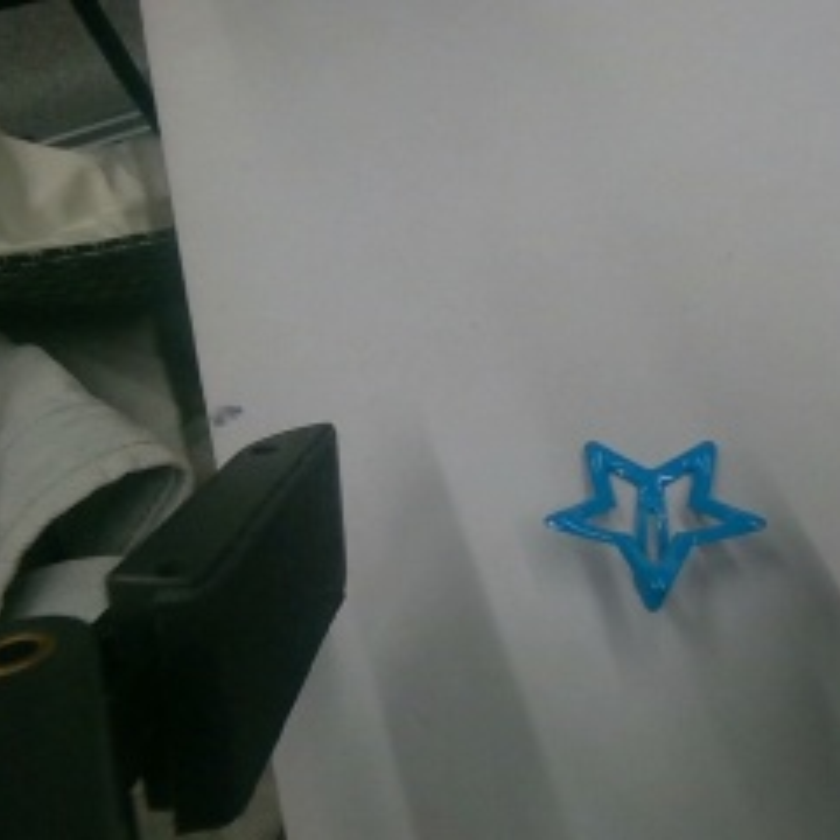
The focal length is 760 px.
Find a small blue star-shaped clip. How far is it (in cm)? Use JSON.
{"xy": [656, 551], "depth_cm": 11.4}
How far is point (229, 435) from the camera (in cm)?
13.2
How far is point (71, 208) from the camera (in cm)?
22.8
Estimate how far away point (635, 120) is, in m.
0.157
